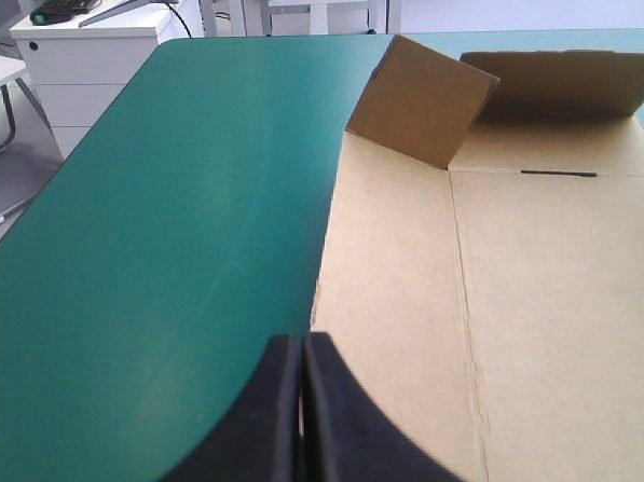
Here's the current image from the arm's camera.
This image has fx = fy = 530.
Is the separation between the box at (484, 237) and the tool tip below 80 cm?
A. No
B. Yes
-> B
